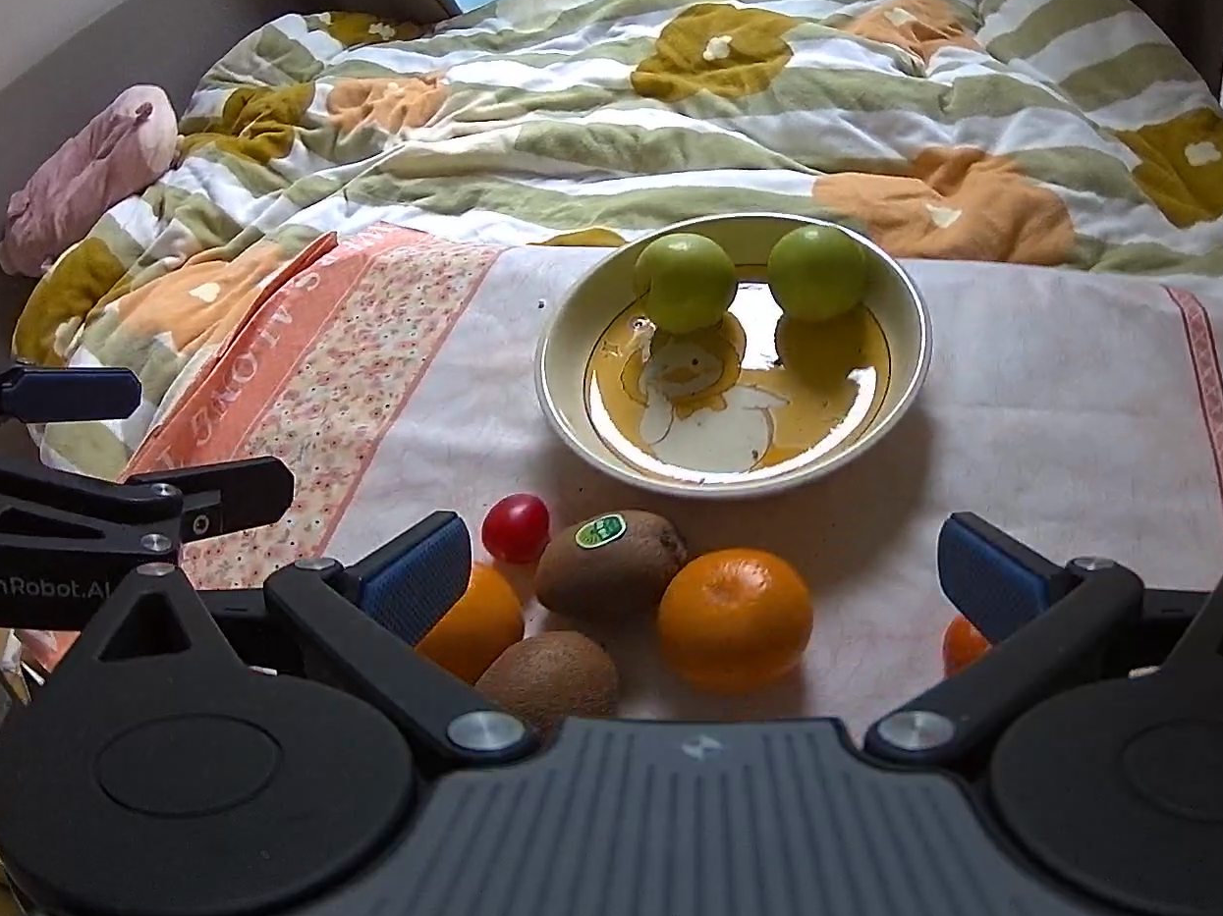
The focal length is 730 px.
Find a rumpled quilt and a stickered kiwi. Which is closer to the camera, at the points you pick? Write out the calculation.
Rumpled quilt: pixel (688, 136), depth ≈ 90.7 cm
Stickered kiwi: pixel (613, 547), depth ≈ 28.3 cm
Compare the depths: 28.3 < 90.7
Closer to the camera: stickered kiwi
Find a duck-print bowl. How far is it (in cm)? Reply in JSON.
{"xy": [903, 368], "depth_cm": 35.2}
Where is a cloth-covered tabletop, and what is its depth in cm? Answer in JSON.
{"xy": [1082, 409], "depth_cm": 33.8}
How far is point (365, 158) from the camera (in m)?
1.072
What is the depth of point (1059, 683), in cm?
6.2
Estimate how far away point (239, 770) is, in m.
0.042
